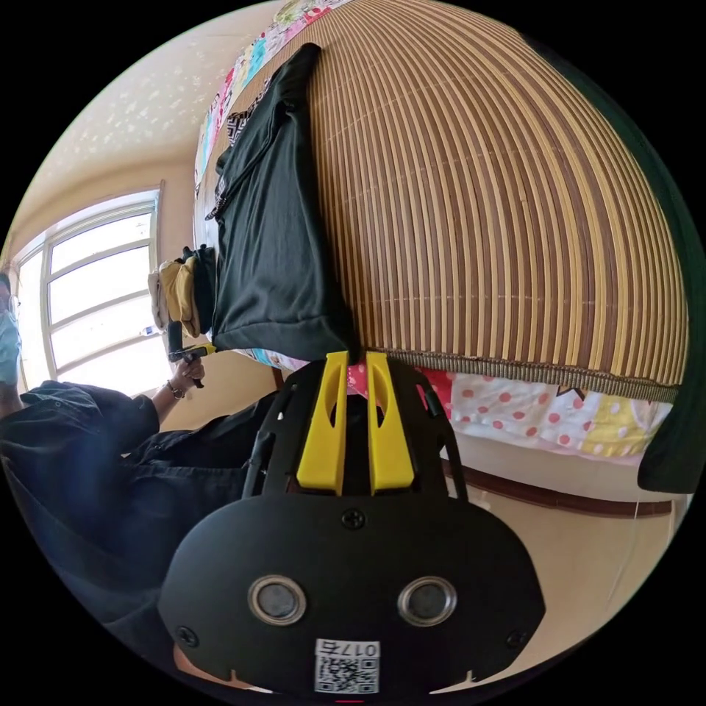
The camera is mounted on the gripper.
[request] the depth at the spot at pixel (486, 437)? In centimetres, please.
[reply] 15.2 cm, roughly.
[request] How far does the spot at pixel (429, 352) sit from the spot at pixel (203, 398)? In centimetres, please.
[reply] Around 201.6 cm, point to point.
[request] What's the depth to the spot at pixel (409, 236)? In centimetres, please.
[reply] Close to 13.2 cm.
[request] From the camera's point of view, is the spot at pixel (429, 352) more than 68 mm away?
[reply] Yes.
